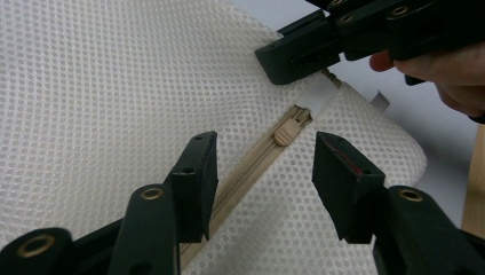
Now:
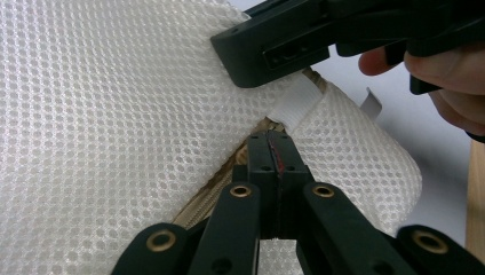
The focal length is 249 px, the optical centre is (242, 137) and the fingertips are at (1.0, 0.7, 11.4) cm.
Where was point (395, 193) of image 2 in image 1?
[401, 165]
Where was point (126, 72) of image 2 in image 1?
[188, 75]
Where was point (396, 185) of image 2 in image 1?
[402, 159]
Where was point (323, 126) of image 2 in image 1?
[340, 111]
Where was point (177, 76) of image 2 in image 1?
[230, 77]
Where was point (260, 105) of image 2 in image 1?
[290, 95]
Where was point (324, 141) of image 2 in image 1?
[341, 122]
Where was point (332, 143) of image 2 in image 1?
[348, 124]
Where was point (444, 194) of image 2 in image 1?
[448, 174]
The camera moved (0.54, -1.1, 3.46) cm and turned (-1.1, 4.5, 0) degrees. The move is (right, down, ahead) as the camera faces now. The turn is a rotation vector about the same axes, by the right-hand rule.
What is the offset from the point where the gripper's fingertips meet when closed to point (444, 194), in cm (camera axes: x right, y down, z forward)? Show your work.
Same point in image 1: (448, 174)
Lens distortion: small
With the camera's turn undone = (448, 174) rotated by (1.1, -4.5, 0) degrees = (417, 167)
Disparity in x = 417 - 444 = -27 px
Pixels from centre = 417 - 242 = 175 px
Depth = (focal length × move right - pixels from centre × move ahead) / disparity = (249 × 0.54 - 175 × 3.46) / (-27) = (134.46 - 605.5) / (-27) = -471.04 / (-27) = 17.4 cm
Right of the camera ≈ 14.3 cm
Down from the camera ≈ 4.0 cm
Offset = (right, down, depth) - fingertips = (14.3, 4.0, 17.4) - (1.0, 0.7, 11.4) = (13.3, 3.3, 6.0) cm
Between the fingers? no
